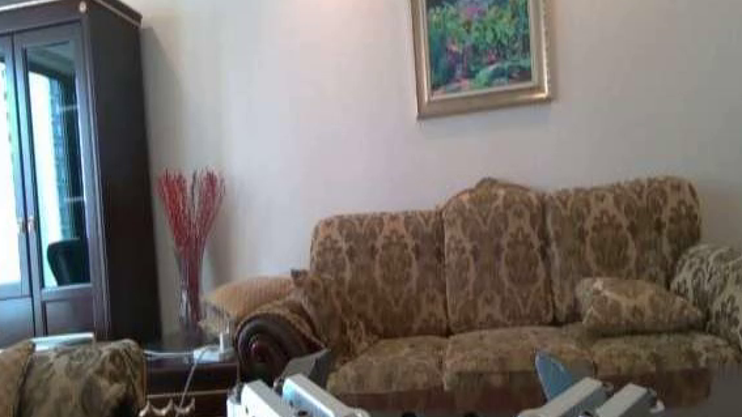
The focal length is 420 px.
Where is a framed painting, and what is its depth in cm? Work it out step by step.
Position in the image: (478, 15)
Endpoints: (414, 41), (546, 32)
Apparent size = √((546 − 414)² + (41 − 32)²) = 132 px
Physical size ≈ 76.3 cm
Depth = focal length × physical size ÷ apparent size = 420 × 76.3 ÷ 132 = 242.8 cm
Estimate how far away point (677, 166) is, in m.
2.36
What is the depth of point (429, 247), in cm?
224.4
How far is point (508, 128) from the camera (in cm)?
248.9
